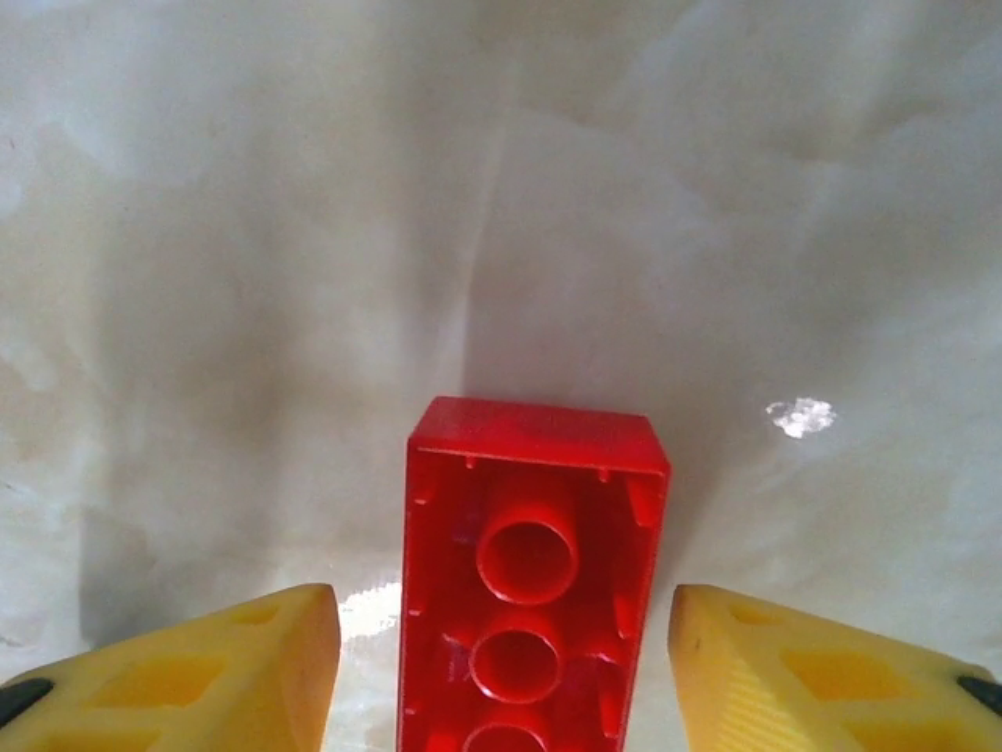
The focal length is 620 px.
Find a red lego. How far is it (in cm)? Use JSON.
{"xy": [537, 502], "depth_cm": 8.1}
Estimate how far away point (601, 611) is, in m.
0.086
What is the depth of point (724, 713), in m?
0.074
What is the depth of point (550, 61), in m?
0.082
